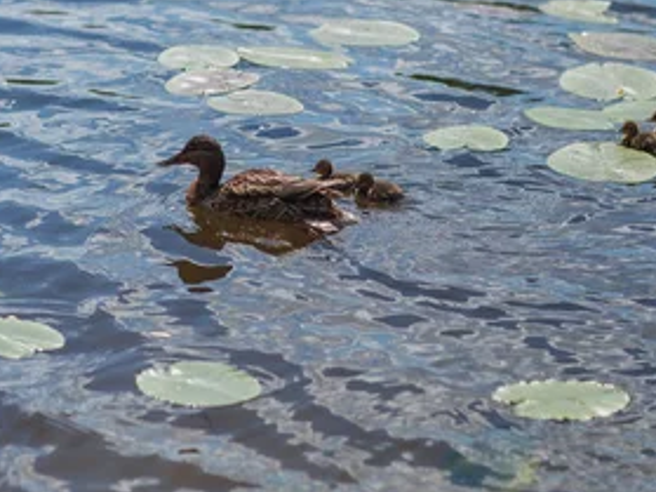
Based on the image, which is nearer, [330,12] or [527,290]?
[527,290]

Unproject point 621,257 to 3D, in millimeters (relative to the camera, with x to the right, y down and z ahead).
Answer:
(1650, 65, 10215)

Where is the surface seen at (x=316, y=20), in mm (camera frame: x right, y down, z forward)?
(-89, -1722, 13764)

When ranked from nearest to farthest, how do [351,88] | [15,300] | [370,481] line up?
[370,481] < [15,300] < [351,88]

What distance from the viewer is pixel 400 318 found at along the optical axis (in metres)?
9.44

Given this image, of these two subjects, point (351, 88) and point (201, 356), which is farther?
point (351, 88)

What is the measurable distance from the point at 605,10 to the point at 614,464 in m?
6.68

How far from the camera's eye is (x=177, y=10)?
45.6ft

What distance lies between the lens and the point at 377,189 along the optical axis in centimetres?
1064

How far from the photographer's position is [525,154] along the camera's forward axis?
11.5 meters

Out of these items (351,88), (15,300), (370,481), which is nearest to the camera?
(370,481)

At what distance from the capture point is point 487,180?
36.6ft

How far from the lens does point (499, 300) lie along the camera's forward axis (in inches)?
380

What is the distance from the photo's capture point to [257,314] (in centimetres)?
955

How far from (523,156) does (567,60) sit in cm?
196

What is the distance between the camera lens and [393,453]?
323 inches

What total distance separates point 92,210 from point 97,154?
876 millimetres

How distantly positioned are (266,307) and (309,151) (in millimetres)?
2166

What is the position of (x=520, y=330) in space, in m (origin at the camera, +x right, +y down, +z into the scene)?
(0.99, 0.43, 9.34)

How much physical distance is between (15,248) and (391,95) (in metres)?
3.45

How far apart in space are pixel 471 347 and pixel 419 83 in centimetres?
392

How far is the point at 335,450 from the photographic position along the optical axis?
8.22m
